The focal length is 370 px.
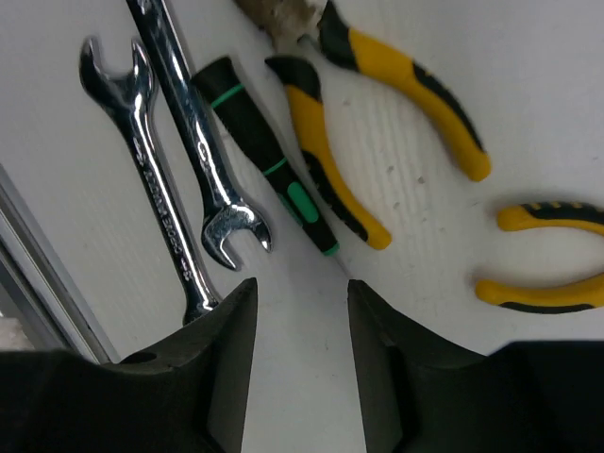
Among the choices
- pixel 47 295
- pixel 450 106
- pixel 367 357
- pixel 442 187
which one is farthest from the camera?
pixel 47 295

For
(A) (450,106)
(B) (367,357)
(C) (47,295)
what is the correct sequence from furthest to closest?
(C) (47,295), (A) (450,106), (B) (367,357)

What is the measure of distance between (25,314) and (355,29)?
21.9 cm

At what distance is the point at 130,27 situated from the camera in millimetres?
149

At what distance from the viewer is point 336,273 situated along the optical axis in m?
0.189

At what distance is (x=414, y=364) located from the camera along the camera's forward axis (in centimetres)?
6.1

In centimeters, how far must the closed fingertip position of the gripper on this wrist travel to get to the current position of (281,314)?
5.6

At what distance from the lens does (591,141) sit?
16.5cm

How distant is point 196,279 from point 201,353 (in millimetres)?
120

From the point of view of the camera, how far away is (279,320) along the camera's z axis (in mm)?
200

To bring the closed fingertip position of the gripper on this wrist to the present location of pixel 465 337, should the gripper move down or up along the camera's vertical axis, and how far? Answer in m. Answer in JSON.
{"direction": "down", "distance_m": 0.037}

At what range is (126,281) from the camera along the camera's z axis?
19.2 centimetres

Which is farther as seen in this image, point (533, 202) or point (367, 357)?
point (533, 202)

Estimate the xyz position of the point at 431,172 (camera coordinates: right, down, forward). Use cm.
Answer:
(5.8, -2.6, 17.0)

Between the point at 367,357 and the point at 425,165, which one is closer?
the point at 367,357

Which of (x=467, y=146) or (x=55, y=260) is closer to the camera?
(x=467, y=146)

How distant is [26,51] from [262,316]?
15.9 cm

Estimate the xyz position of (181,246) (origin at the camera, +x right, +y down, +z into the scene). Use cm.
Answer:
(-6.1, 0.9, 18.2)

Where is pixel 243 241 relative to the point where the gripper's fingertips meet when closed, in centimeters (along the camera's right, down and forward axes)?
(-2.9, -1.7, 3.4)

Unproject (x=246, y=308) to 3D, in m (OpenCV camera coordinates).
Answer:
(-0.019, 0.025, 0.117)

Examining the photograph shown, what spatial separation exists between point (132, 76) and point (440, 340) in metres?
0.154

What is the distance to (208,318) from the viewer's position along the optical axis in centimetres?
10.1

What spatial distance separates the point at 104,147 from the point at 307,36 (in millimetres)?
102

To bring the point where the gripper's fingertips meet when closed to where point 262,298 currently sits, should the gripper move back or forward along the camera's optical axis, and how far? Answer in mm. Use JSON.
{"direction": "forward", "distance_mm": 46}

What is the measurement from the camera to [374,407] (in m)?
0.090

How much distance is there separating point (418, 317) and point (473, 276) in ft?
0.117

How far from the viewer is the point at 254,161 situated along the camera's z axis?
0.159 metres
